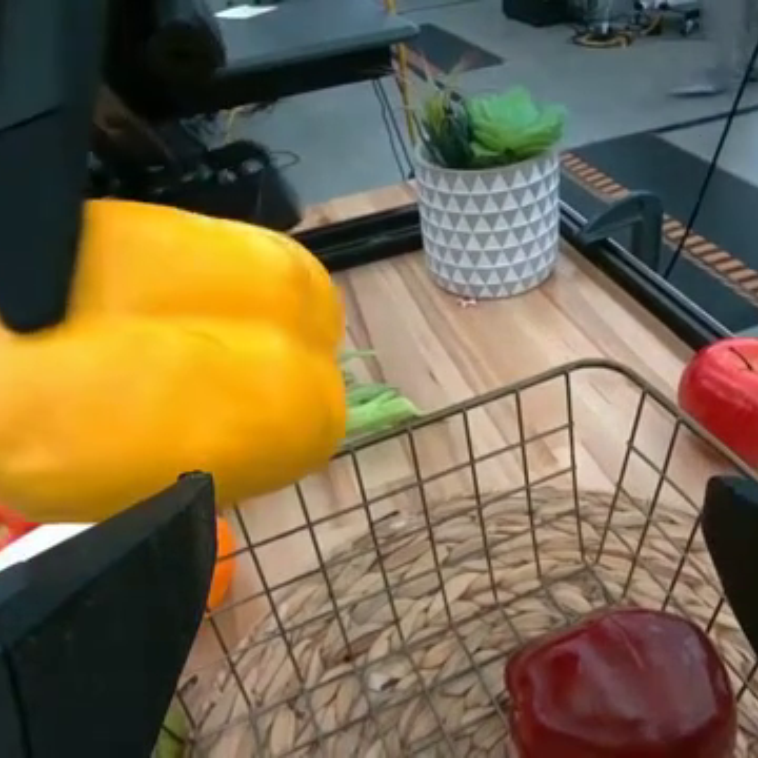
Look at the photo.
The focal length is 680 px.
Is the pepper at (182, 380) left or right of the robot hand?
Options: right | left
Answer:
left
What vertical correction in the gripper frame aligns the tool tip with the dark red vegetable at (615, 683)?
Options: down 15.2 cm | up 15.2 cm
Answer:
down 15.2 cm
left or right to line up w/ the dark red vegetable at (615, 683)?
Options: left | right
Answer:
right
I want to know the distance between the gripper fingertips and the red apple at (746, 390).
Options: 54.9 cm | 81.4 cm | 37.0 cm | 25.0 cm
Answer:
37.0 cm
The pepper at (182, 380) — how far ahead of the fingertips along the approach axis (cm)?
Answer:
2.3 cm
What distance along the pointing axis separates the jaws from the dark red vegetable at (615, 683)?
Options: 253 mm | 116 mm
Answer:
116 mm
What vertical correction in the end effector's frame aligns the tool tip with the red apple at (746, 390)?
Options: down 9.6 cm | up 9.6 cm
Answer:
down 9.6 cm
